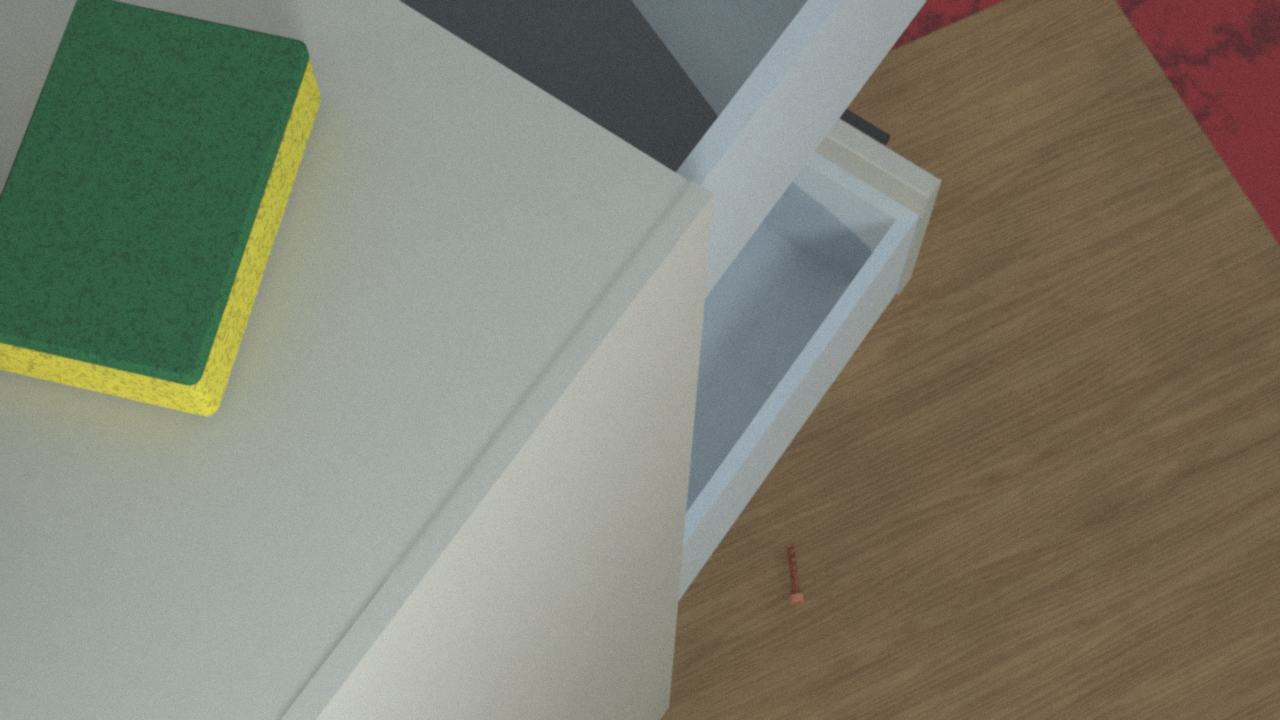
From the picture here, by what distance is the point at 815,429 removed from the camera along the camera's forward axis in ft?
3.991

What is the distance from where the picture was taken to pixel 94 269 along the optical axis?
507 mm

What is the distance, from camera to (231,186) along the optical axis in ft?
1.691

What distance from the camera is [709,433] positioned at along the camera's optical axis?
1068mm

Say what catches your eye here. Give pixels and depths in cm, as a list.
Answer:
- bolt (794, 578): 117.7 cm

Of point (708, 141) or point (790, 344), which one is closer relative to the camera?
point (708, 141)

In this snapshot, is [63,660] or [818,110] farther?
[818,110]

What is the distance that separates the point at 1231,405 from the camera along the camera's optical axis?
122.3 cm

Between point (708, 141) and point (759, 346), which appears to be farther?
point (759, 346)

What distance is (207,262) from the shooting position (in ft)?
1.666

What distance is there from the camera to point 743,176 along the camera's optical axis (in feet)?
2.050

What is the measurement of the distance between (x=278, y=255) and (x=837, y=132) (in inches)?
19.88

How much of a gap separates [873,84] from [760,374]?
0.298m

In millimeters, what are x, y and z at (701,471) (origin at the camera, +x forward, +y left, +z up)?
(1060, -32, -57)

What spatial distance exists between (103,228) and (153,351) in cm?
3.6

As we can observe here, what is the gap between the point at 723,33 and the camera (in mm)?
710

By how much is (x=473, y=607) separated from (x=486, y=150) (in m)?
0.128

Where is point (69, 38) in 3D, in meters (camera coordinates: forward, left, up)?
(0.530, 0.147, 0.083)
